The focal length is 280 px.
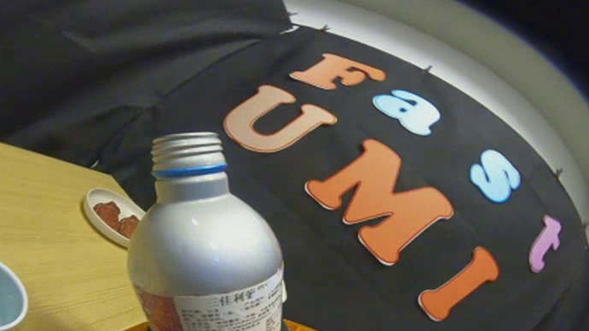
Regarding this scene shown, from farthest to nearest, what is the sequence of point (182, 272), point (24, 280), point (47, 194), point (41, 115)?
point (41, 115) > point (47, 194) > point (24, 280) > point (182, 272)

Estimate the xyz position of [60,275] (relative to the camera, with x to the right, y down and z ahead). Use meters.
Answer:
(-0.306, 0.155, 0.246)

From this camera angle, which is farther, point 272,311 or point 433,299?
point 433,299

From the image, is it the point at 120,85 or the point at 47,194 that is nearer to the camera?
the point at 47,194

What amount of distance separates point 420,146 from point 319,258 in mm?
478

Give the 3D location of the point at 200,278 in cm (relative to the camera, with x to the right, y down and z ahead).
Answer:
(-3.0, 4.3, 8.2)

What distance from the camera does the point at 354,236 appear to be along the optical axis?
708 millimetres

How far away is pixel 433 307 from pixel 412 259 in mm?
174

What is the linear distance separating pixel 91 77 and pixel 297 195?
72.0 centimetres

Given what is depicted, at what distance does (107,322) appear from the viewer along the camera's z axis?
24.5 centimetres

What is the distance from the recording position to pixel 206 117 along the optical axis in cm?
84.4

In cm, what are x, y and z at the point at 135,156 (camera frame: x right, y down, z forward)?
(-48.6, -5.1, 77.3)

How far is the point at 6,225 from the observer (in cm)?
22.2

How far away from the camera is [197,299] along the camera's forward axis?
0.265ft

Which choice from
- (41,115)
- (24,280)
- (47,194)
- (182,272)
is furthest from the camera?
(41,115)

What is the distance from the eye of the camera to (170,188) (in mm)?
94

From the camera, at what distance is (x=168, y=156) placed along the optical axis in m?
0.094

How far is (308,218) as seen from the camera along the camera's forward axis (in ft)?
2.422

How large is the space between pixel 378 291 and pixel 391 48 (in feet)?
3.118

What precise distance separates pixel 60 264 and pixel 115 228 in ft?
0.633

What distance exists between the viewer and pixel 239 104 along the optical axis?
873 mm

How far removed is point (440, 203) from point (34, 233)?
914mm

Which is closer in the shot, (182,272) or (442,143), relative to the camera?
(182,272)
